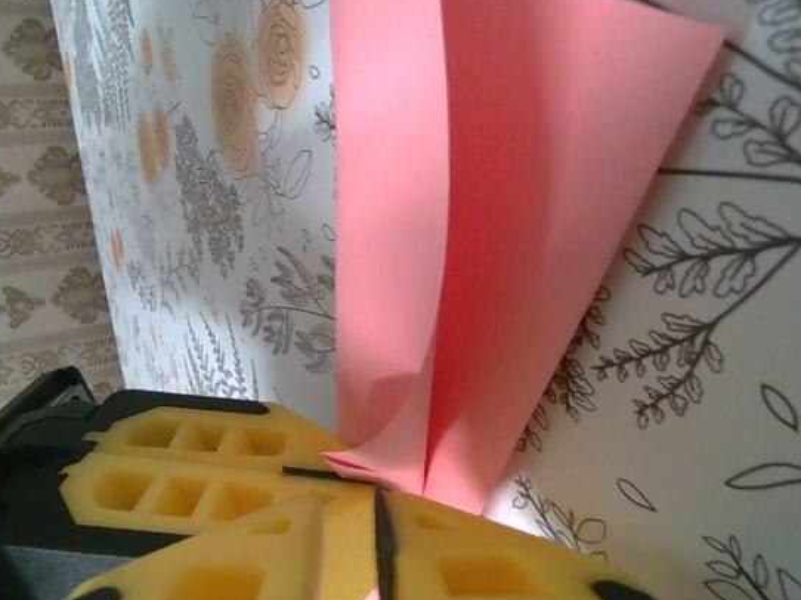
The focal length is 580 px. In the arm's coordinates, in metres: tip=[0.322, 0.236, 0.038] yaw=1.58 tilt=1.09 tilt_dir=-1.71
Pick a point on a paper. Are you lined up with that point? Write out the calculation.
Paper: at (510, 116)
Spot straight below the gripper: (443, 486)
Error right in the image ≈ 0.013 m
Error up in the image ≈ 0.062 m
Image right, in the arm's axes = (cos(yaw), sin(yaw)) = (cos(1.58), sin(1.58)) = (-0.009, 1.000)
Image up, in the arm's axes = (-sin(yaw), cos(yaw)) = (-1.000, -0.009)
Move = error right * image right + error up * image up = 0.013 * (-0.009, 1.000) + 0.062 * (-1.000, -0.009) = (-0.062, 0.012) m
Target = tip + move = (0.322, 0.236) + (-0.062, 0.012) = (0.260, 0.248) m
Distance to move = sqrt((-0.062)^2 + 0.012^2) = 0.063 m
Lined up (within 0.02 m)? 0.063 >= 0.02, so no
